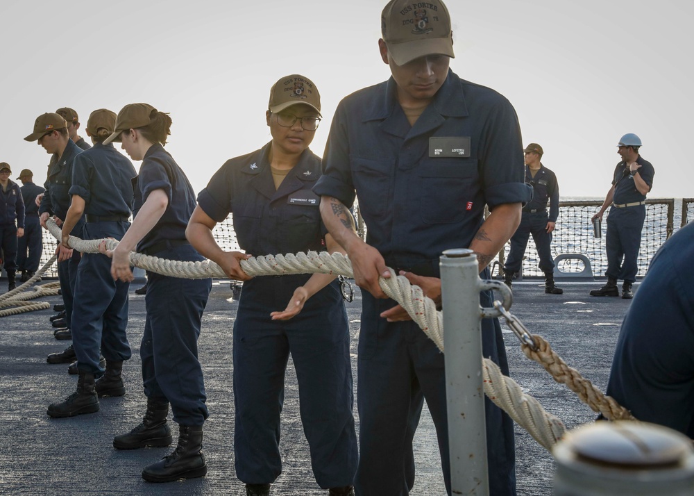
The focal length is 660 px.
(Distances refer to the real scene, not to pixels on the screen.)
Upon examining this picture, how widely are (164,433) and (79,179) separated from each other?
1965mm

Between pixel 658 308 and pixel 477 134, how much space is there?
3.12ft

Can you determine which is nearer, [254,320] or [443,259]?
[443,259]

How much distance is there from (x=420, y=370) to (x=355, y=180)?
26.6 inches

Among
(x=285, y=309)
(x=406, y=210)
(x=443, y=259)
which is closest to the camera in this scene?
(x=443, y=259)

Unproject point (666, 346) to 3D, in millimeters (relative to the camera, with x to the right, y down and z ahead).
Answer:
(629, 195, 1300)

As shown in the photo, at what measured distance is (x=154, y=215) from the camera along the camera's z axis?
3.42m

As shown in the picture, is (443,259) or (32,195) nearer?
(443,259)

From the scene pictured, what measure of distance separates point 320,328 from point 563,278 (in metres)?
9.17

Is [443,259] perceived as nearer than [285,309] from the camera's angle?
Yes

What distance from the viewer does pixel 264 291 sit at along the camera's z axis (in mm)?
2779

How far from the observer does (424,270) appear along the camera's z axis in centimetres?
212

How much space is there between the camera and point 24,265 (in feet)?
41.1

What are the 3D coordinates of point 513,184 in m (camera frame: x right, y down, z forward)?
(0.52, -0.20, 2.07)

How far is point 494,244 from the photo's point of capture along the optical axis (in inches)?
79.8

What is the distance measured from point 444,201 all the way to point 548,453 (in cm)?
200

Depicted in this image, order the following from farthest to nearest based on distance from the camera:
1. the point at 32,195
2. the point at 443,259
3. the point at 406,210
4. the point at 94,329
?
the point at 32,195 → the point at 94,329 → the point at 406,210 → the point at 443,259

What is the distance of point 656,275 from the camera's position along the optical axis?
1.34 meters

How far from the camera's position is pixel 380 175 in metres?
2.18

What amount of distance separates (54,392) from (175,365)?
209 centimetres

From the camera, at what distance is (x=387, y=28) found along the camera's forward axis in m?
2.08

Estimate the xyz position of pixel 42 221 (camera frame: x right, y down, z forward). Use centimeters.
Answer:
(-280, -24, 608)

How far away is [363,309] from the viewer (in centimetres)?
229
